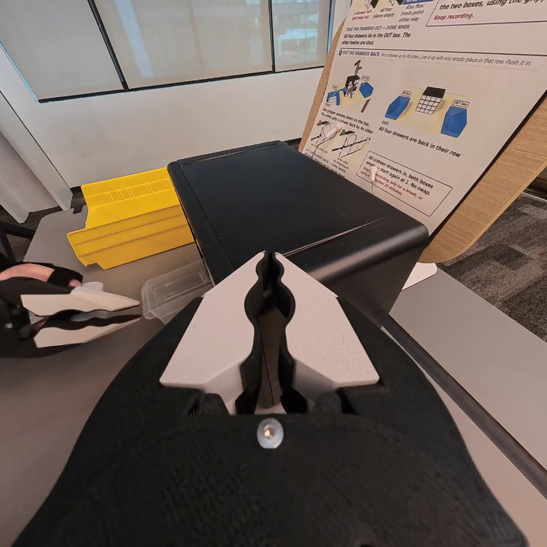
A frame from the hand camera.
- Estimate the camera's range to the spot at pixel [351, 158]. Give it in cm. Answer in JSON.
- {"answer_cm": 33.8}
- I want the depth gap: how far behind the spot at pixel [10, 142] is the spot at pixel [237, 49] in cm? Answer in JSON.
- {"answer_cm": 56.1}
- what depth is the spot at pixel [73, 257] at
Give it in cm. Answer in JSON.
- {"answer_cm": 50.9}
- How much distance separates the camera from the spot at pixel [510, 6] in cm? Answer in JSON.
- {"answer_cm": 19.1}
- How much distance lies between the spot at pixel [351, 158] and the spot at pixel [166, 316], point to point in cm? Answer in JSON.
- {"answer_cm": 33.5}
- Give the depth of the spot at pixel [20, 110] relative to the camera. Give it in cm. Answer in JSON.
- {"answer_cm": 192.8}
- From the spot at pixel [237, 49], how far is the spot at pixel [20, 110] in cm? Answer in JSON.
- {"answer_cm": 202.6}
